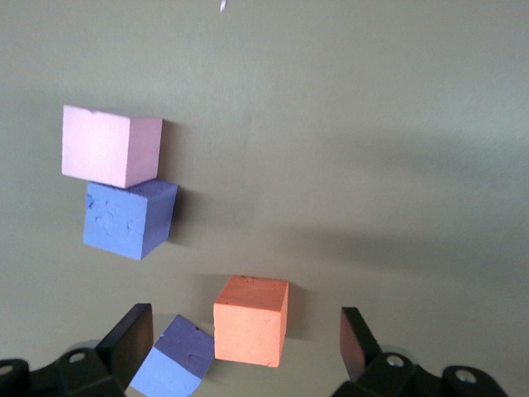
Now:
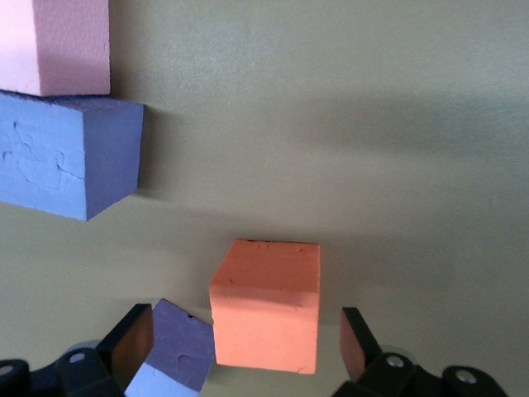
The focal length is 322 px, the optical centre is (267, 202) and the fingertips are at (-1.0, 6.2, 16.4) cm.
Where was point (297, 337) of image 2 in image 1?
[266, 341]
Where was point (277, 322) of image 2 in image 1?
[255, 330]
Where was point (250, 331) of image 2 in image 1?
[237, 336]
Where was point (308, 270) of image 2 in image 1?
[277, 297]
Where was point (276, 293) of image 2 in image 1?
[254, 311]
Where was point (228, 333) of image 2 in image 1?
[223, 338]
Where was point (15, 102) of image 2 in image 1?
[108, 191]
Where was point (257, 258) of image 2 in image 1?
[245, 288]
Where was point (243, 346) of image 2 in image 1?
[233, 346]
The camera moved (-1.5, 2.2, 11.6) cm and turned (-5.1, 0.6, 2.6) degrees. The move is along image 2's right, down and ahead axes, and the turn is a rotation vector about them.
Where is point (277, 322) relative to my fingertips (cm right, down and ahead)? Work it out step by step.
Match in image 1: (255, 330)
Lens distortion: small, but the parallax is too slight for a reliable depth
Estimated depth ≈ 18.3 cm
Right of the camera = (x − centre x) × depth / focal length = (277 − 267) × 18.3 / 322 = 0.6 cm
Down from the camera = (y − centre y) × depth / focal length = (322 − 202) × 18.3 / 322 = 6.8 cm
From the fingertips = (right, down, depth) − fingertips = (0.6, 6.8, 18.3) − (-1.0, 6.2, 16.4) = (1.6, 0.6, 1.9) cm
Between the fingers? no
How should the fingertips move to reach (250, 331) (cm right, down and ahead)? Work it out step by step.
Match in image 1: (237, 336)
Lens distortion: small
With the camera's turn undone = (237, 336) rotated by (5.1, -0.6, -2.6) degrees = (240, 305)
Disparity in y = 305 − 331 = -26 px
Pixels from centre = 305 − 202 = 103 px
Depth = (focal length × move down − pixels from centre × move ahead) / disparity = (322 × 2.2 − 103 × 11.6) / (-26) = (708.4 − 1194.8) / (-26) = -486.4 / (-26) = 18.7 cm
Right of the camera = (x − centre x) × depth / focal length = (250 − 267) × 18.7 / 322 = -1.0 cm
Down from the camera = (y − centre y) × depth / focal length = (331 − 202) × 18.7 / 322 = 7.5 cm
From the fingertips = (right, down, depth) − fingertips = (-1.0, 7.5, 18.7) − (-1.0, 6.2, 16.4) = (0.0, 1.3, 2.3) cm
Between the fingers? no
